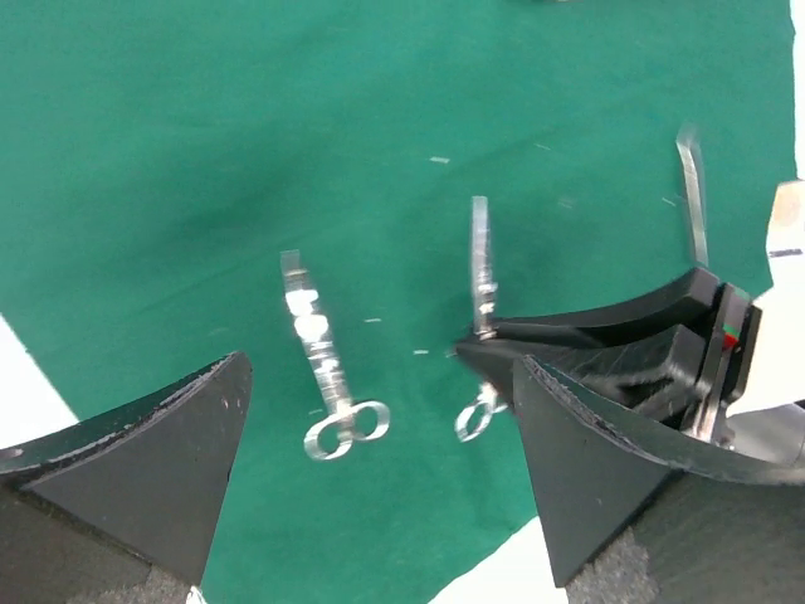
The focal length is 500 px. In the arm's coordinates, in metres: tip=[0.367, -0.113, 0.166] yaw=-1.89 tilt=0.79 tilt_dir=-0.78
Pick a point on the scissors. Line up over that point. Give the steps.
Scissors: at (311, 326)
Where the gripper would land: (288, 290)
Gap right in the picture ~ 0.013 m
Gap up in the picture ~ -0.022 m
Picture right, in the arm's axes = (cos(yaw), sin(yaw)) = (cos(-1.89), sin(-1.89)) = (-0.314, -0.949)
Picture up, in the arm's axes = (-sin(yaw), cos(yaw)) = (0.949, -0.314)
Move = gap right * picture right + gap up * picture up = 0.013 * (-0.314, -0.949) + (-0.022) * (0.949, -0.314) = (-0.025, -0.005) m
Goal = tip + move = (0.367, -0.113) + (-0.025, -0.005) = (0.342, -0.118) m
Distance to move = sqrt((-0.025)**2 + (-0.005)**2) = 0.025 m
Lined up already (within 0.02 m)? 0.025 >= 0.02, so no
